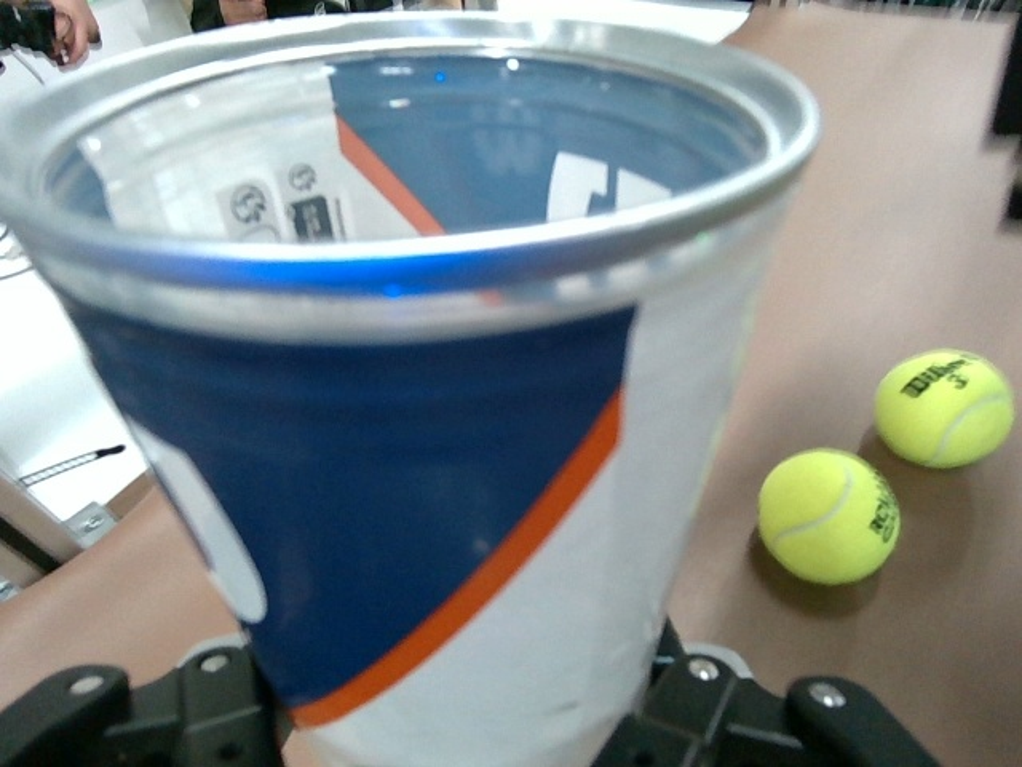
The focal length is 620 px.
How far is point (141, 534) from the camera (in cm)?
40.5
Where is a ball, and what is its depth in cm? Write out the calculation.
Position in the image: (946, 403)
Edges: (944, 350), (944, 467)
Span in pixels = 467 - 350 = 117 px
Physical span ≈ 7.0 cm
Distance from the camera = focal length * physical span / span in pixels = 620 * 7.0 / 117 = 37.1 cm
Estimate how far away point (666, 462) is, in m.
0.079
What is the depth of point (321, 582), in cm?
7.5
